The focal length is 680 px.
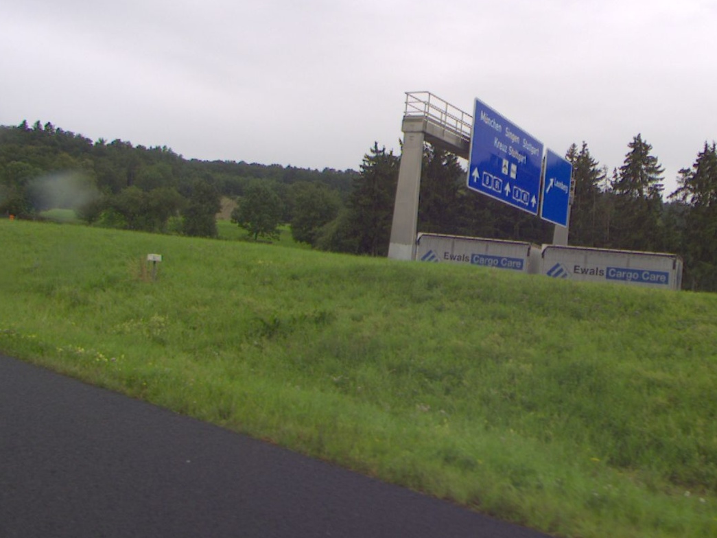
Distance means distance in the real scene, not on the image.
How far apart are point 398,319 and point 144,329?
4463 mm

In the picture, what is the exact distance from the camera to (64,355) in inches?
362

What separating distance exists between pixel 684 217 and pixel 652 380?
244 feet

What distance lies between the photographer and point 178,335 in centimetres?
1232

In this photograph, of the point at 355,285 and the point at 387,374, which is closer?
the point at 387,374

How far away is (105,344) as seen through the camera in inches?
408

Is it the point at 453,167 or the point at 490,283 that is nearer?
the point at 490,283

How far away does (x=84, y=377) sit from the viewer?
27.4 feet

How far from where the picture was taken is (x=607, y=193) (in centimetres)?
7506

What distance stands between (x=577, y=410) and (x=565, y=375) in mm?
903

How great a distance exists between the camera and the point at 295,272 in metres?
17.4

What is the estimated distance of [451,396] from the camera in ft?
29.3

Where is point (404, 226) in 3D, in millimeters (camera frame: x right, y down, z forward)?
(1976, -1693, 28279)

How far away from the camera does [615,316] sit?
1280 cm

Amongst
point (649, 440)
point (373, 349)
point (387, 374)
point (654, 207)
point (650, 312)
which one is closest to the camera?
point (649, 440)

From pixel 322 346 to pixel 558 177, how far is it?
32.5m

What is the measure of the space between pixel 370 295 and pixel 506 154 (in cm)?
2120

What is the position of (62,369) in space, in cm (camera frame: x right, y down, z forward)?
(-343, 116, 865)

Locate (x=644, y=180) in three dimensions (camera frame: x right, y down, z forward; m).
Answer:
(32.50, -9.88, 73.45)

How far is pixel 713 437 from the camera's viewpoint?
23.5 feet

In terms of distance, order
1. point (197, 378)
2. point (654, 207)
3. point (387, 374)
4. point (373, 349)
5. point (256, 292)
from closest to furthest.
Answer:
point (197, 378) < point (387, 374) < point (373, 349) < point (256, 292) < point (654, 207)

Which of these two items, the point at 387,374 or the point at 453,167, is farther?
the point at 453,167

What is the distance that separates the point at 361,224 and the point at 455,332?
6486cm
